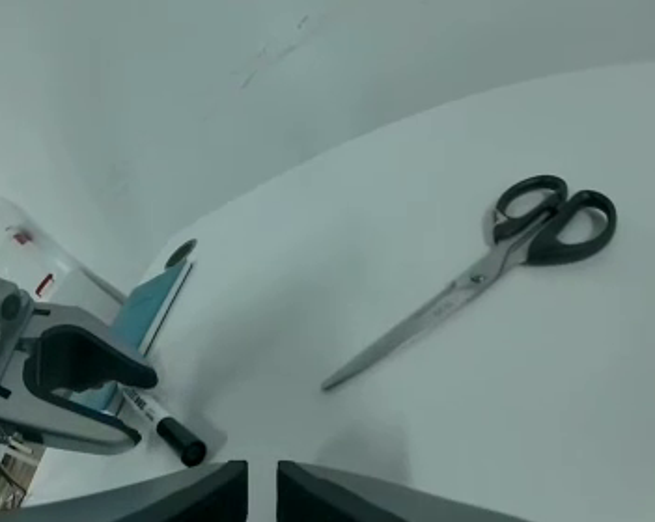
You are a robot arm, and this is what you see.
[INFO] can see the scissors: Yes
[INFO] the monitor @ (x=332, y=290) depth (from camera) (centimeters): Can't see any monitor
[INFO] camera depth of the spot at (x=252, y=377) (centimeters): 16.0
